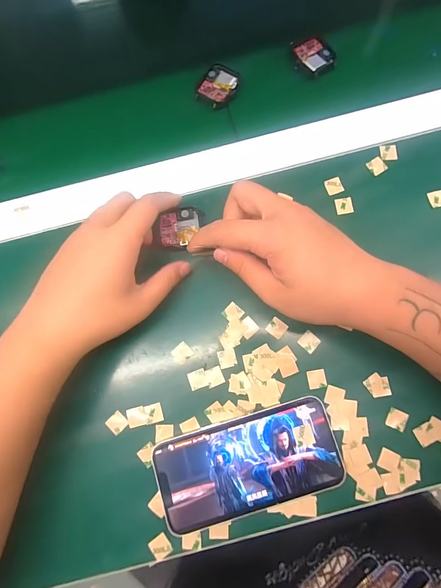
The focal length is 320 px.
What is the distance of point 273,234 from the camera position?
0.214 m

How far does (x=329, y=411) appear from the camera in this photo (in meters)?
0.271

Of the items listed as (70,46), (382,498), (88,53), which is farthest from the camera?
(70,46)

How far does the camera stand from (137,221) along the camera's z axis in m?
0.246

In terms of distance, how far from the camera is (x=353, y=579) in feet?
0.741

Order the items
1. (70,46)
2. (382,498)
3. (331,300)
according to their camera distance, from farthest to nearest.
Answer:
(70,46), (382,498), (331,300)

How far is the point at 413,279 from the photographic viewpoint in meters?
0.227

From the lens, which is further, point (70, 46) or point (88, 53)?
point (70, 46)

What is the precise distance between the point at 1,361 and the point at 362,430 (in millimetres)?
282

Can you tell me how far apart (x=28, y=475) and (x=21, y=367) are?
0.100 metres

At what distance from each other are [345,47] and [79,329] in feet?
3.508

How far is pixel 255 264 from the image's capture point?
237mm

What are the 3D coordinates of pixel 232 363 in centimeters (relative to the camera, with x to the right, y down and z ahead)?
(1.0, 6.0, 28.1)

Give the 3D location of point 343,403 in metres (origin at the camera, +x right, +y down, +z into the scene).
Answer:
(0.103, 0.092, 0.272)

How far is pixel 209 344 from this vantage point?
0.937ft

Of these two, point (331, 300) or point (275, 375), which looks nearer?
point (331, 300)

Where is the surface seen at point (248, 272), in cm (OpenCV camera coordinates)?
(2.0, -1.6, 24.1)

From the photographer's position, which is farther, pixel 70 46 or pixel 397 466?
pixel 70 46

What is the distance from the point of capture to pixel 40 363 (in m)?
0.225

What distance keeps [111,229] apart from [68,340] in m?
0.085

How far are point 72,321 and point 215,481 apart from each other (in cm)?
16.7

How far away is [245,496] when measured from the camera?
25.5 cm

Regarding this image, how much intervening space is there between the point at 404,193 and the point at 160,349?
27.0 cm
